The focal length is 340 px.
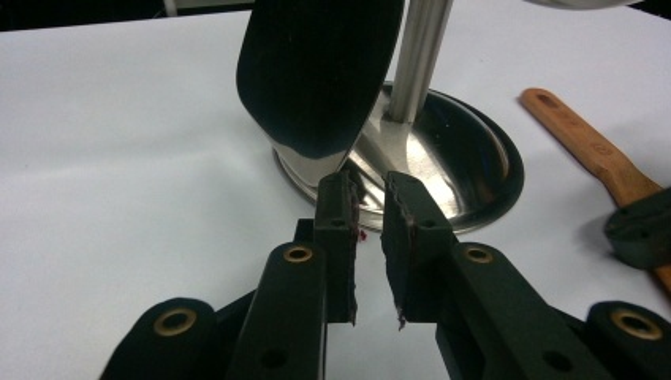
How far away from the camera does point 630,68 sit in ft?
1.066

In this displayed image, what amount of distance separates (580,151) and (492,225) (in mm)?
93

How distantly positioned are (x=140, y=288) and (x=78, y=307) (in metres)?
0.021

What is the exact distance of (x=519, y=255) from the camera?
15.7 centimetres

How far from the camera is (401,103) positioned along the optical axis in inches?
7.50

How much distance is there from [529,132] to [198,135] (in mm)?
216

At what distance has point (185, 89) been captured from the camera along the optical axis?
0.792 feet

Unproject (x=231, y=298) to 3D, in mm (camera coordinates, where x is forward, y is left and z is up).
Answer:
(133, 40, -42)

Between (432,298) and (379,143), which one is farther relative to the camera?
(379,143)

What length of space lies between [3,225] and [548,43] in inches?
18.08

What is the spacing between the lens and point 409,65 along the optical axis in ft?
0.572

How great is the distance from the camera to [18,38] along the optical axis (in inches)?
10.86

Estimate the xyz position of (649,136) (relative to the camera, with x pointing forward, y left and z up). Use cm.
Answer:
(23.9, -22.0, 3.8)

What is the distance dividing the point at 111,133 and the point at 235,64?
0.113 m

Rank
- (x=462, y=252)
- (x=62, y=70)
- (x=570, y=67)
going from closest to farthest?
(x=462, y=252)
(x=62, y=70)
(x=570, y=67)

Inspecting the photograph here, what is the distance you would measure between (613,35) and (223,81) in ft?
1.435

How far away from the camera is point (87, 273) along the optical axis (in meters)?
0.136

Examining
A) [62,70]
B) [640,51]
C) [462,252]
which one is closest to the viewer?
[462,252]

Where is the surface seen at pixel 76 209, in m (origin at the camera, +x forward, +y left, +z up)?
(0.158, 0.120, -0.009)

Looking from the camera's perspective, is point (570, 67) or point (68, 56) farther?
point (570, 67)

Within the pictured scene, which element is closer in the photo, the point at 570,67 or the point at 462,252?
the point at 462,252

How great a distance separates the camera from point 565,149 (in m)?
0.221

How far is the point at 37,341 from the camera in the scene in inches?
4.61
